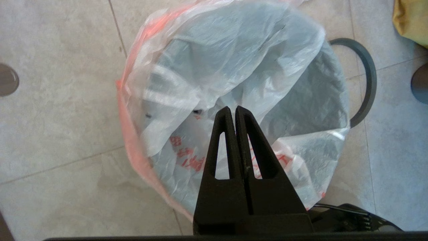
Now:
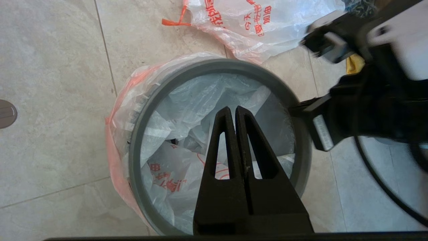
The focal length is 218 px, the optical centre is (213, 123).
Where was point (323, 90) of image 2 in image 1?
[362, 43]
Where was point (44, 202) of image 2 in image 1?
[62, 172]
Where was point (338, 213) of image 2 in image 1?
[367, 179]
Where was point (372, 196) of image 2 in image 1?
[404, 161]
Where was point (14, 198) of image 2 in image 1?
[32, 168]
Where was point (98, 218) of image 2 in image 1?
[119, 187]
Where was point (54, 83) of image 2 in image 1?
[54, 42]
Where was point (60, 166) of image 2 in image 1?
[73, 136]
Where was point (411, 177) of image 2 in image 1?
out of view
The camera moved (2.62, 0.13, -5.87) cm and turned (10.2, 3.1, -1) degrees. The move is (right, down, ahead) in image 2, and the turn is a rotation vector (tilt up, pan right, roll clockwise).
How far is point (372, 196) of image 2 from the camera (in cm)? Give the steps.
In image 1: (404, 161)
Lens distortion: small
Corrected for the turn = (404, 161) rotated by (-10.2, -3.1, 1) degrees = (392, 203)
Shift in x = 392 - 372 = 20 px
Pixels from centre = 392 - 213 = 179 px
Depth = (focal length * move right - pixels from centre * move ahead) / shift = (218 * 2.62 - 179 * (-5.87)) / 20 = (571.16 - (-1050.73)) / 20 = 1621.89 / 20 = 81.1 cm
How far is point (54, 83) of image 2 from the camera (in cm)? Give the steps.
In image 1: (54, 42)
Lens distortion: small
Corrected for the turn = (54, 42) rotated by (-10.2, -3.1, 1) degrees = (45, 79)
Shift in x = 45 - 54 = -9 px, too small to triangulate
Estimated depth ~ 46.9 cm
